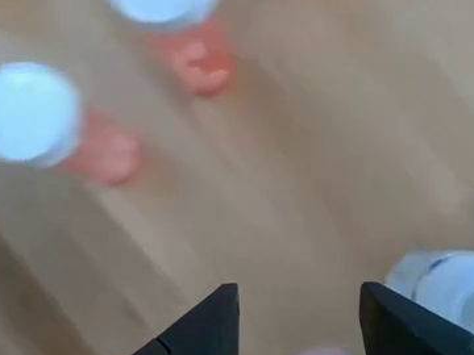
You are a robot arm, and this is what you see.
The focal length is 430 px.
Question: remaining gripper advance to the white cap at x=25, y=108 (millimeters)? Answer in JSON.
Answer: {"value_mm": 15}

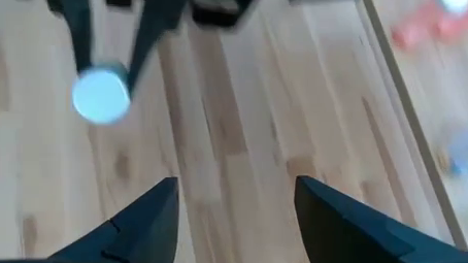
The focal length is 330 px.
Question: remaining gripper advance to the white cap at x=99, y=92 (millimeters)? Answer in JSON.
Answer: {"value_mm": 64}

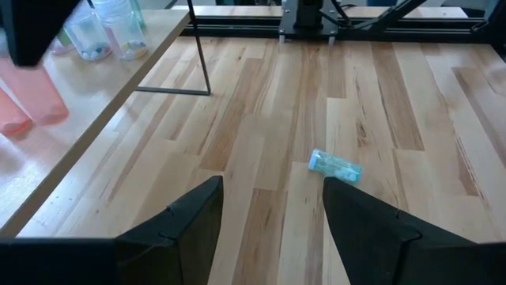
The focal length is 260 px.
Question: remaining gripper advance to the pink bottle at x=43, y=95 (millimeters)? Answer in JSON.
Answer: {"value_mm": 105}

